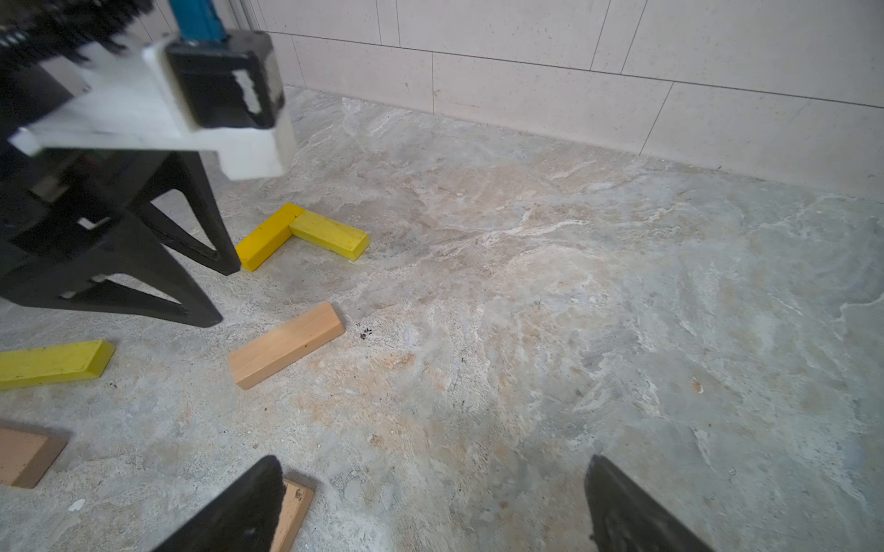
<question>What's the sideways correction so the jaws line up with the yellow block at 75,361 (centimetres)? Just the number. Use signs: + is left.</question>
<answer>+29.9</answer>
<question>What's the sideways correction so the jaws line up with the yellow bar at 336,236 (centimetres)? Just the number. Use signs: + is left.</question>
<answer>+10.2</answer>
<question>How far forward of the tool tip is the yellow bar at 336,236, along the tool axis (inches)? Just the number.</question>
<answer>10.2</answer>
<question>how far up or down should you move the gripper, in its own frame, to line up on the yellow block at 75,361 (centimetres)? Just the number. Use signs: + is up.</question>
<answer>-7.6</answer>
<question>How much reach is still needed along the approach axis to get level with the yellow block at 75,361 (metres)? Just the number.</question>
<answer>0.144</answer>
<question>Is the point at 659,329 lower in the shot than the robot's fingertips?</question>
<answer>no</answer>
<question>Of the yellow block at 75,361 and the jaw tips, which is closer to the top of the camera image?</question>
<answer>the yellow block at 75,361</answer>
